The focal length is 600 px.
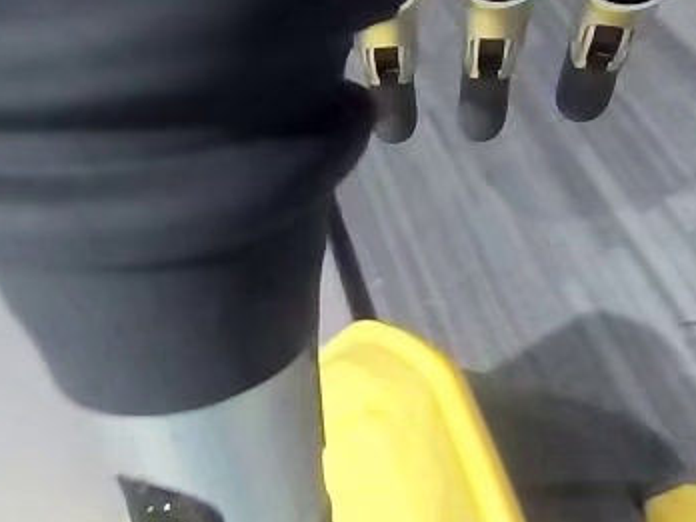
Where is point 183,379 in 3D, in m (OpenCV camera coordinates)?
(-0.014, 0.010, 0.053)

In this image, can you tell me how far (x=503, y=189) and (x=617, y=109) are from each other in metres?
0.181

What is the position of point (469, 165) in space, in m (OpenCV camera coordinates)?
(0.179, -0.144, 0.875)

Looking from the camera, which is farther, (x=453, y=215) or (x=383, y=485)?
(x=453, y=215)

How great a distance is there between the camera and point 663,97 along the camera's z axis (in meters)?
0.678

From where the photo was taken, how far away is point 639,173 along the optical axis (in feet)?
2.237

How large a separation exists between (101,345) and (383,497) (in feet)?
0.918

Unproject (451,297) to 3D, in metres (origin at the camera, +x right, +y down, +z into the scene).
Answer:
(0.147, 0.049, 0.851)

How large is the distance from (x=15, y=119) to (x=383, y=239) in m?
0.937

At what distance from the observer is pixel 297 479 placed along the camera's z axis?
0.063m

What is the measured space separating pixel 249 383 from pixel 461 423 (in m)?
0.264

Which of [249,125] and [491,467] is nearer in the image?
[249,125]

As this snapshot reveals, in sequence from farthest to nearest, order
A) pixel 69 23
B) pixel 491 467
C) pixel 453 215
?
pixel 453 215 > pixel 491 467 > pixel 69 23

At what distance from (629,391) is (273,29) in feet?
2.268

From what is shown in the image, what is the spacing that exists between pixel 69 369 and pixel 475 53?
0.130 m

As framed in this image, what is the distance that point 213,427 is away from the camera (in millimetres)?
56

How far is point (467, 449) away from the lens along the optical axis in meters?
0.295

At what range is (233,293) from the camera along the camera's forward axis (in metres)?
0.051

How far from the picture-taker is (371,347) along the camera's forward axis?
34.5 centimetres

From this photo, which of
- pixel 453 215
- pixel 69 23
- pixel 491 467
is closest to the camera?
pixel 69 23

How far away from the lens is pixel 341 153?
0.054 meters

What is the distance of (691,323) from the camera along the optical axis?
60.6 centimetres

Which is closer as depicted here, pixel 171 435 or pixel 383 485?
pixel 171 435
